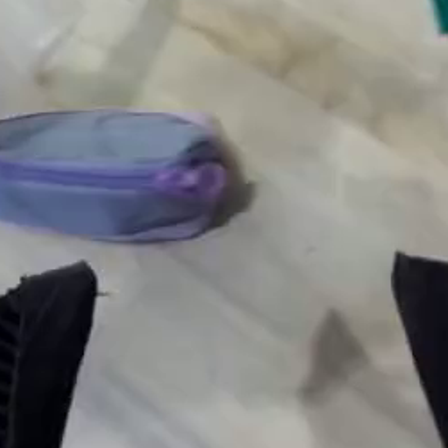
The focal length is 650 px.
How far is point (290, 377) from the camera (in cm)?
40.4
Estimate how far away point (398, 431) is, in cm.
38.1
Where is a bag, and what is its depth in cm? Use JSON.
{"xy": [97, 174], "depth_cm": 36.6}
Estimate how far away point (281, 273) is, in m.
0.41
